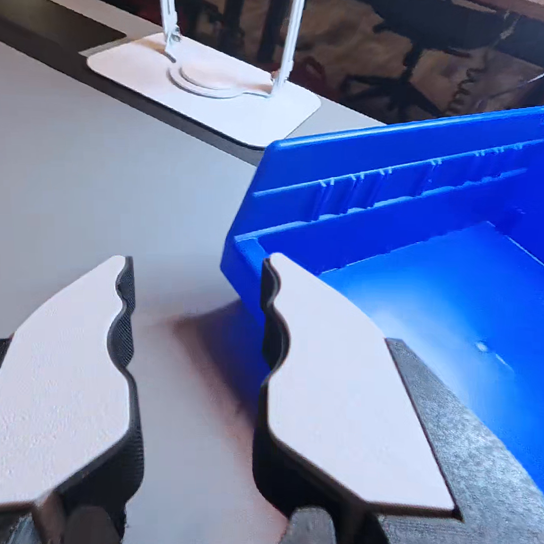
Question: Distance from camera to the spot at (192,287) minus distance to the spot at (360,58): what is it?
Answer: -275.8 centimetres

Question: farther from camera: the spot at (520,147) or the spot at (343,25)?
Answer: The spot at (343,25)

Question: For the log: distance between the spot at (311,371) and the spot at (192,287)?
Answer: 19.1 centimetres

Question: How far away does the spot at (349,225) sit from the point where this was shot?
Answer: 28.9 centimetres

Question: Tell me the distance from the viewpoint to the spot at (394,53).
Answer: 327.7 centimetres

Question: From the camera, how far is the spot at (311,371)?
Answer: 8.7 centimetres

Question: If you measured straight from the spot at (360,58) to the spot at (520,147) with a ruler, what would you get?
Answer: 299.5 centimetres

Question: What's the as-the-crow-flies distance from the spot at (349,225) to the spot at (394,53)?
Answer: 342.4 centimetres

